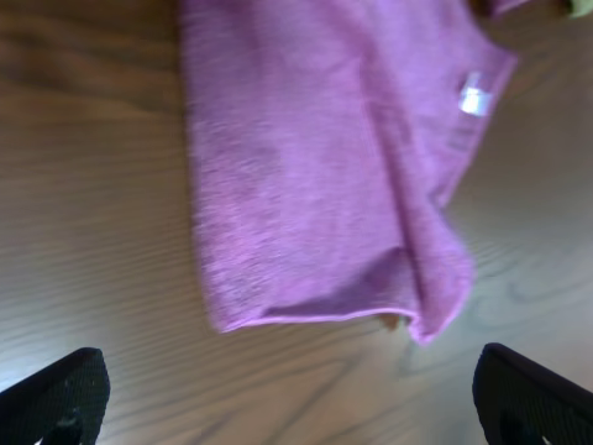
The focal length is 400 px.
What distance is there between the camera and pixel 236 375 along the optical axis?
24.5 cm

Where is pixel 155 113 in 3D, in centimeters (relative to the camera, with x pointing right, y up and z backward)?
(-6.9, 5.4, -19.4)

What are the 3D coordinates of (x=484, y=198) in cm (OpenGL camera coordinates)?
(17.2, 2.2, -37.1)

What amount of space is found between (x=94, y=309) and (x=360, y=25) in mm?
225

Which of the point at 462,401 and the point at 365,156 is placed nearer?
the point at 365,156

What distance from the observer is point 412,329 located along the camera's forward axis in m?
0.306

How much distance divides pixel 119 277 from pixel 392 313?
0.693 ft

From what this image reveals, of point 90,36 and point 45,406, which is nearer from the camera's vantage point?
point 45,406

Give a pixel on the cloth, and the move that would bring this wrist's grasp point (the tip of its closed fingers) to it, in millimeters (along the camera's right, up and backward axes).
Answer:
[316, 161], offset (16, 72, -157)

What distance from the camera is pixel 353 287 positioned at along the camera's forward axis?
0.907ft

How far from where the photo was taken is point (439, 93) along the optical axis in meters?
0.309

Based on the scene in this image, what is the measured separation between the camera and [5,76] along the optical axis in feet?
0.519

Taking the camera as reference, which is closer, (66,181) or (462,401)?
(66,181)

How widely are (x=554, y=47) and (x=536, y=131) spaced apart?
0.083 m

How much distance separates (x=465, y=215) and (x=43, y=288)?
320mm

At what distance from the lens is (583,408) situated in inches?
2.47

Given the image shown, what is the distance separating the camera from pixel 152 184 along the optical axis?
19.9 cm

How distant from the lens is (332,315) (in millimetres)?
262
